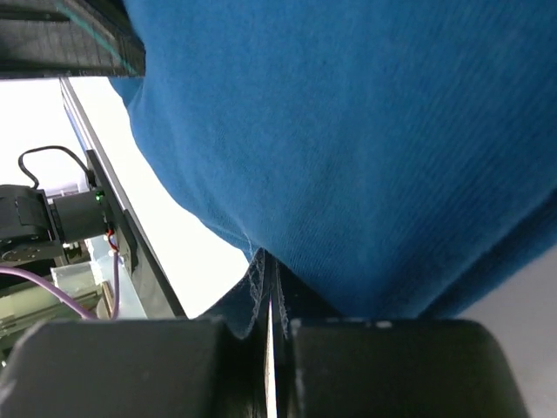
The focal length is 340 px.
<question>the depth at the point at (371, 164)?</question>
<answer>~8.5 centimeters.</answer>
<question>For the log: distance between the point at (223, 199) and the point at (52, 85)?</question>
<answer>~65.6 centimeters.</answer>
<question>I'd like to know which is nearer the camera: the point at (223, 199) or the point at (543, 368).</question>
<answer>The point at (543, 368).</answer>
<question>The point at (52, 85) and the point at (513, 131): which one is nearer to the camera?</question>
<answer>The point at (513, 131).</answer>
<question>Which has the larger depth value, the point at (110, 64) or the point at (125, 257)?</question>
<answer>The point at (125, 257).</answer>
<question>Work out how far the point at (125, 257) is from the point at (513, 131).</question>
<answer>~45.1 centimeters.</answer>
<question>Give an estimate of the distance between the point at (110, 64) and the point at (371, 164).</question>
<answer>~13.6 centimeters.</answer>
